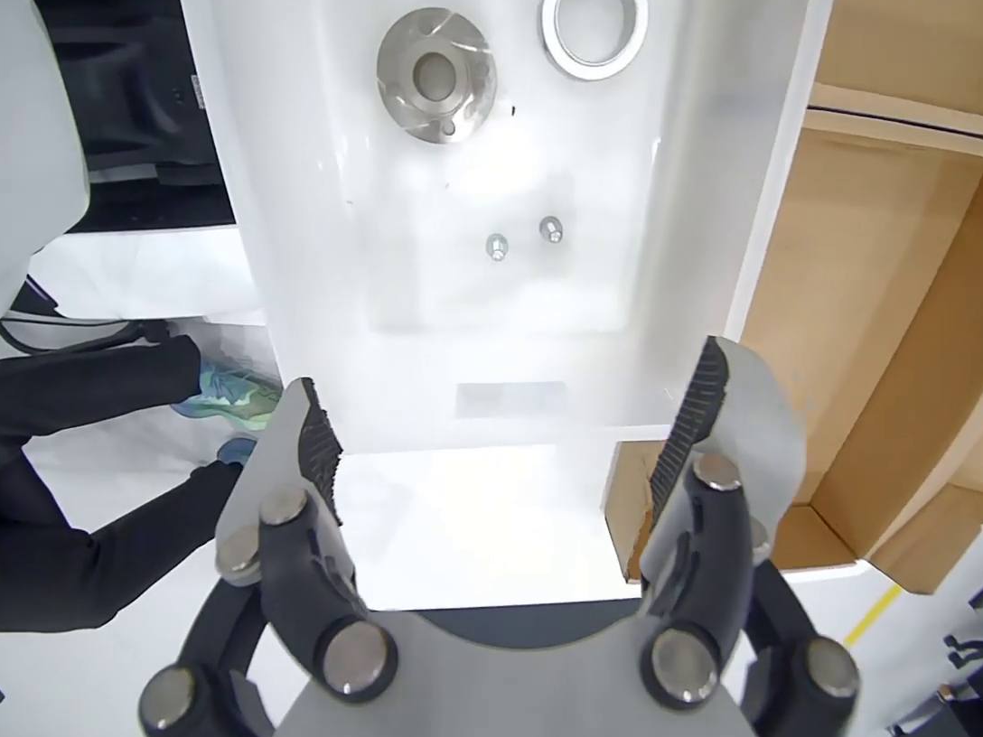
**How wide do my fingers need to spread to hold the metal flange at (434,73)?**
About 5.5 centimeters.

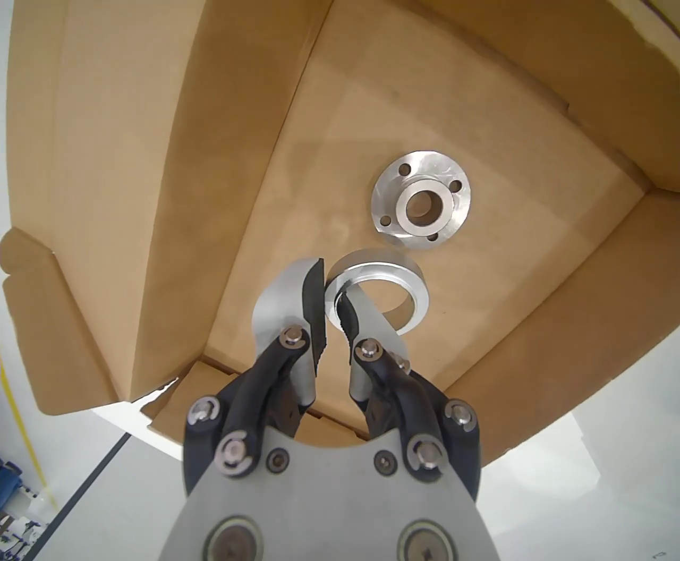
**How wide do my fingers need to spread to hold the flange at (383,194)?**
About 5.5 centimeters.

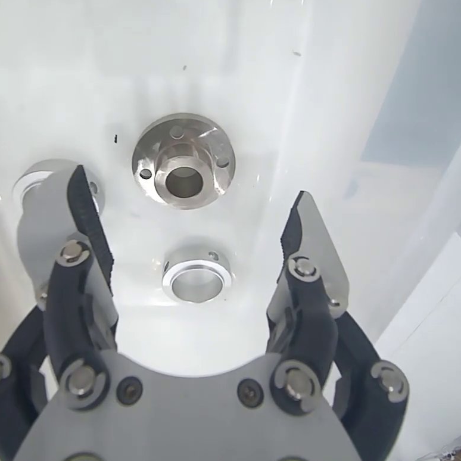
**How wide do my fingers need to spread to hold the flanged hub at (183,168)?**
About 5.4 centimeters.

